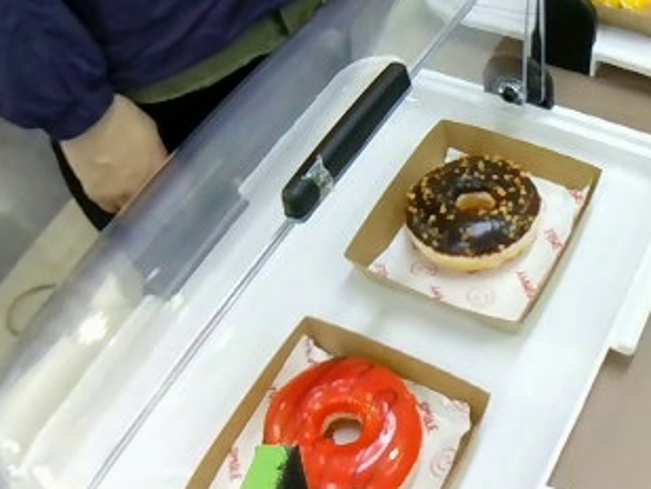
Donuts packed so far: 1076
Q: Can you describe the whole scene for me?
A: Two donuts sit in separate brown cardboard trays lined with printed paper, one with red icing and one with dark chocolate icing and crumbly bits on top. They rest on a white surface beside a clear plastic cover with a black handle. A person in a dark blue top stands on the other side of the cover.
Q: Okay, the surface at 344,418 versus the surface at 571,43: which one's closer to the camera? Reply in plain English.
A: The surface at 344,418 is closest.
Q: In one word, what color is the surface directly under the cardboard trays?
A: White
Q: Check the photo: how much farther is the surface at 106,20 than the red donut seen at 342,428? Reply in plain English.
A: Just about 189 millimetres.
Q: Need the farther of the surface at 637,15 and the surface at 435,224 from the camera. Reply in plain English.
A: That's the surface at 637,15.
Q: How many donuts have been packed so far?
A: 1076 donuts
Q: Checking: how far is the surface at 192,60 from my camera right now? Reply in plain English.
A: Approximately 688 millimetres.
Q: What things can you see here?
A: Two donuts, cardboard trays, a clear display cover with a black handle, and a person
